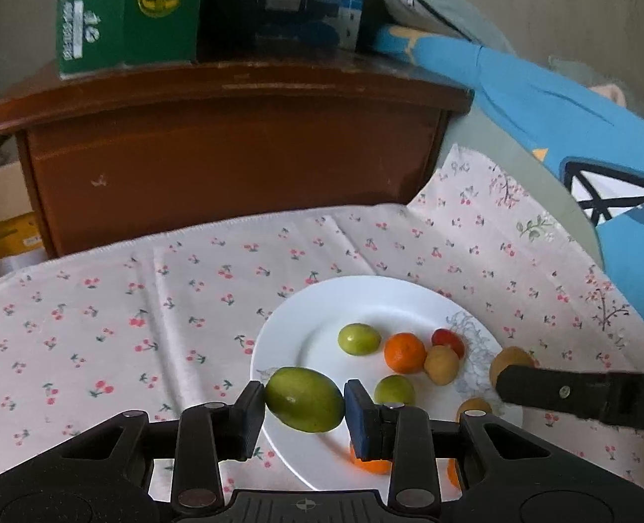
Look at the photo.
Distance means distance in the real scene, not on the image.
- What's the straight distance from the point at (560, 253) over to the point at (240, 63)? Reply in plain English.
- About 33.6 cm, straight-line.
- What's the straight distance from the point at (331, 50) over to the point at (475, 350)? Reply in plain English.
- About 39.6 cm, straight-line.
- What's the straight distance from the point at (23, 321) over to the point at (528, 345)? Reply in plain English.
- About 45.4 cm, straight-line.
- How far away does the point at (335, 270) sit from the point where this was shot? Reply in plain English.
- I'd say 34.6 cm.
